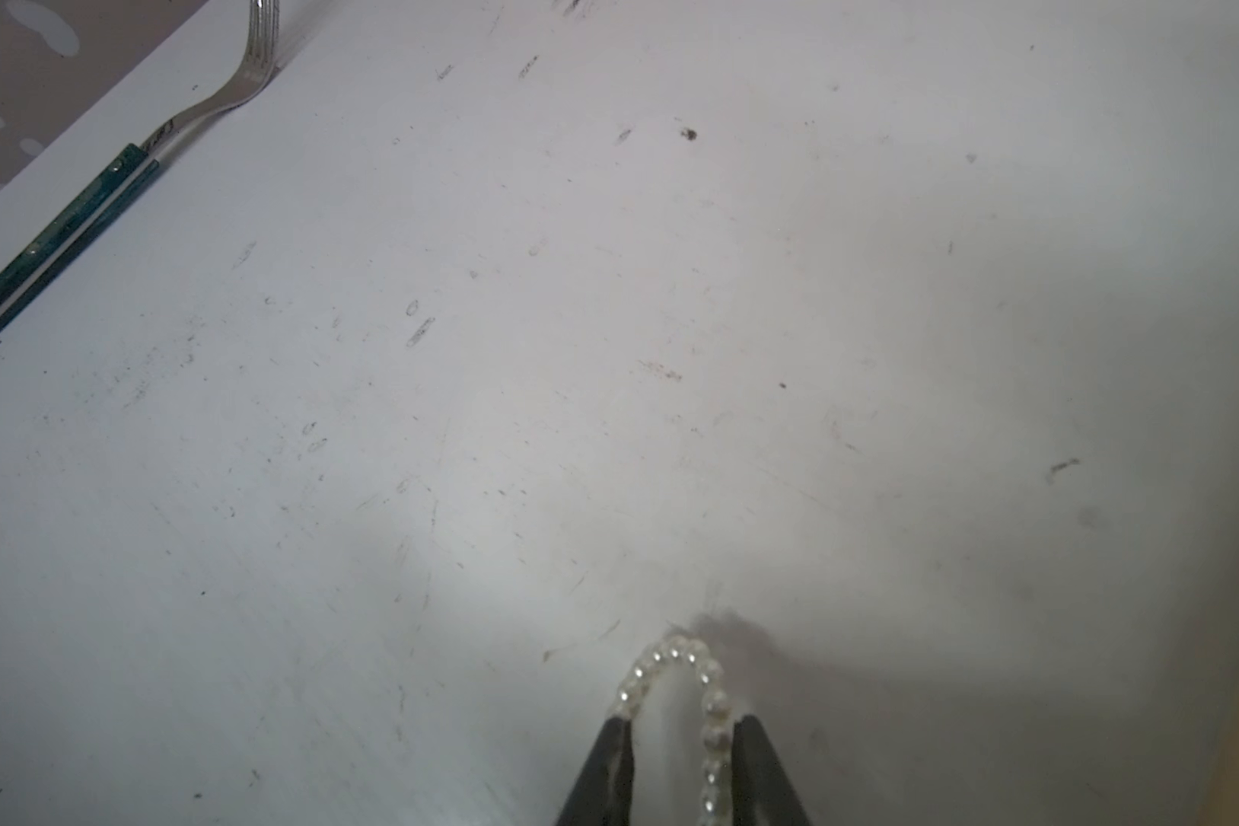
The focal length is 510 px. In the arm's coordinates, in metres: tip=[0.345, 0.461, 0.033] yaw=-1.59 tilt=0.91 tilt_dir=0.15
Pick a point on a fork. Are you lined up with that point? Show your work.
Fork: at (117, 185)
Spot straight below the gripper: (699, 737)
Offset right in the image ≈ -0.255 m
Offset up in the image ≈ 0.196 m
Image right, in the arm's axes = (cos(yaw), sin(yaw)) = (cos(-1.59), sin(-1.59)) = (-0.019, -1.000)
Image up, in the arm's axes = (-sin(yaw), cos(yaw)) = (1.000, -0.019)
Move = offset right * image right + offset up * image up = -0.255 * (-0.019, -1.000) + 0.196 * (1.000, -0.019) = (0.201, 0.251) m
Goal = tip + move = (0.345, 0.461) + (0.201, 0.251) = (0.546, 0.712) m
Distance to move = sqrt(0.201^2 + 0.251^2) = 0.322 m
Lined up (within 0.02 m)? 0.322 >= 0.02, so no
